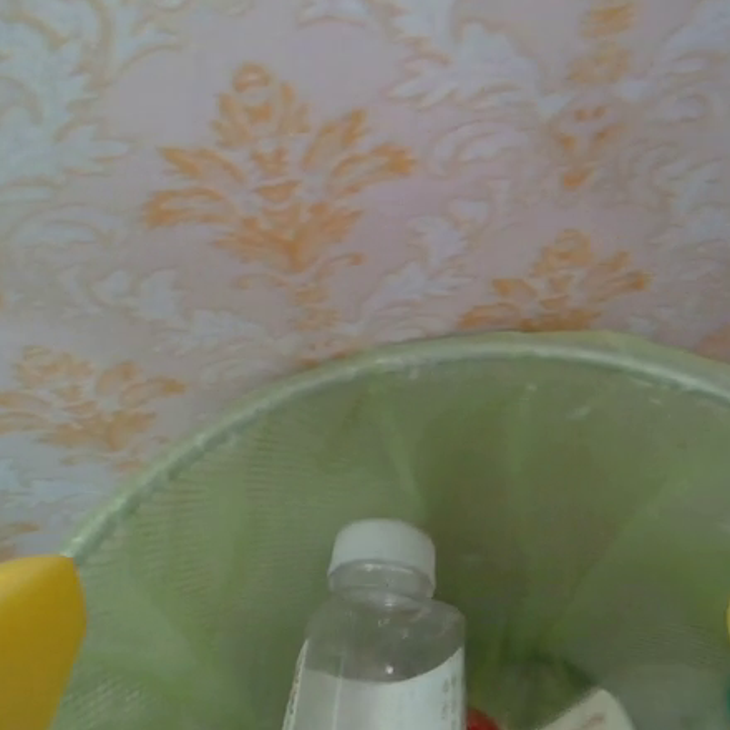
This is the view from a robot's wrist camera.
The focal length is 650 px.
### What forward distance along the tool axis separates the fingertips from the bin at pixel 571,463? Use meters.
0.110 m

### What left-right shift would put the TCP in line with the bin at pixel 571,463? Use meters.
right 0.055 m

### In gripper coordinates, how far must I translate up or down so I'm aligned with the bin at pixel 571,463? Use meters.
down 0.057 m

